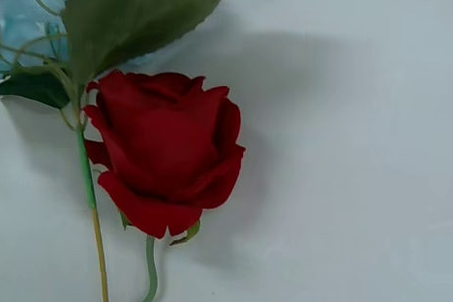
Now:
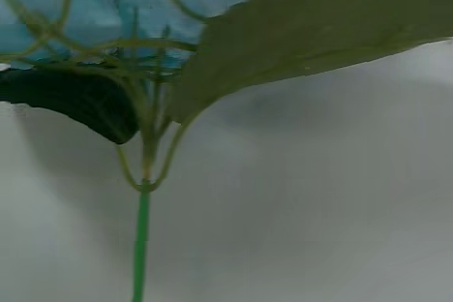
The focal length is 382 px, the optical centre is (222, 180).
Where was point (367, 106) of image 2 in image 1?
[209, 74]
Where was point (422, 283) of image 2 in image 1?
[244, 183]
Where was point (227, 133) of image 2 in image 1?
hidden
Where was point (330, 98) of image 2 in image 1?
[187, 71]
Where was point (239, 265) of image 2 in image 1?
hidden
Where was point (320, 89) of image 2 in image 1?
[182, 66]
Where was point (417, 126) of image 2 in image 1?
[238, 82]
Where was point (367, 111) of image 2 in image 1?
[209, 77]
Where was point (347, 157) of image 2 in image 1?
hidden
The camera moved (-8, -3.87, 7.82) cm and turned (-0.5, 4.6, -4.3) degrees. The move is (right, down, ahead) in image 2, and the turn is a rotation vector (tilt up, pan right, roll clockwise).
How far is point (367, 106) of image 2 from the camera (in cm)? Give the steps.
Same point in image 1: (209, 74)
Lens distortion: small
Corrected for the turn = (209, 74) rotated by (0.5, -4.6, 4.3) degrees = (186, 68)
Shift in x = 186 - 367 = -181 px
Pixels from centre = 186 - 222 = -36 px
Depth = (focal length × move right - pixels from centre × move ahead) / shift = (382 × (-8) - (-36) × 7.82) / (-181) = (-3056 - (-281.52)) / (-181) = -2774.48 / (-181) = 15.3 cm
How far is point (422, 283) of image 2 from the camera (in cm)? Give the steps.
Same point in image 1: (244, 183)
Lens distortion: small
Corrected for the turn = (244, 183) rotated by (0.5, -4.6, 4.3) degrees = (213, 180)
Shift in x = 213 - 422 = -209 px
Pixels from centre = 213 - 222 = -9 px
Depth = (focal length × move right - pixels from centre × move ahead) / shift = (382 × (-8) - (-9) × 7.82) / (-209) = (-3056 - (-70.38)) / (-209) = -2985.62 / (-209) = 14.3 cm
